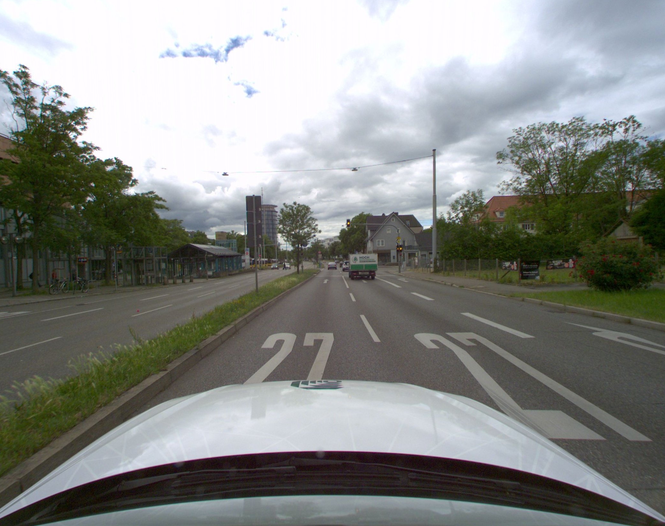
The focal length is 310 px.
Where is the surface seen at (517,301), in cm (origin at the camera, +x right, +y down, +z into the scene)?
(651, 132, 1154)

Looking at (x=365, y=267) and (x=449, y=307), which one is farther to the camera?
(x=365, y=267)

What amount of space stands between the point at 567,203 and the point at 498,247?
10.7m

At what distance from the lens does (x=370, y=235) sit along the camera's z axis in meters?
75.5

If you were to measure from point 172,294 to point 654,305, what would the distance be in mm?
20928

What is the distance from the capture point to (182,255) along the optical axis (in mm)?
44587

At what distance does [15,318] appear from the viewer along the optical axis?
1123 centimetres

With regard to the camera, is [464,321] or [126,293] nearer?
[464,321]

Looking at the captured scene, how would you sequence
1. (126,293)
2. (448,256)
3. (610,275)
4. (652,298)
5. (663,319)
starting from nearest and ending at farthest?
1. (663,319)
2. (652,298)
3. (610,275)
4. (126,293)
5. (448,256)

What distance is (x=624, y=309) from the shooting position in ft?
27.0

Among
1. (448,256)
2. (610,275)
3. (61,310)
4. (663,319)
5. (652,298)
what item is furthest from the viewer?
(448,256)

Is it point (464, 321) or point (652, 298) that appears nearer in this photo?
point (464, 321)

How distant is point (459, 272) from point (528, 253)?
7.59 meters

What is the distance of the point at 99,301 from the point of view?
16.9m

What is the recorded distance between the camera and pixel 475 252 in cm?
2966

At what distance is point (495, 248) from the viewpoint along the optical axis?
2928cm

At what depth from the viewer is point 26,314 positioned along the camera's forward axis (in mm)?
12242

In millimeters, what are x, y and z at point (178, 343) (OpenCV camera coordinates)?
(-2525, 1285, 4905)

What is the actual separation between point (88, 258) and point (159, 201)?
38.2 feet

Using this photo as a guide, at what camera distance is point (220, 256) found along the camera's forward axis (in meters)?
43.4

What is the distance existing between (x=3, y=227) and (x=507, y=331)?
39.5 m

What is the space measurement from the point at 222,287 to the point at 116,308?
10410 mm

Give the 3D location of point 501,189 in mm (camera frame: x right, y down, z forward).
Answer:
(19796, -8582, 38306)
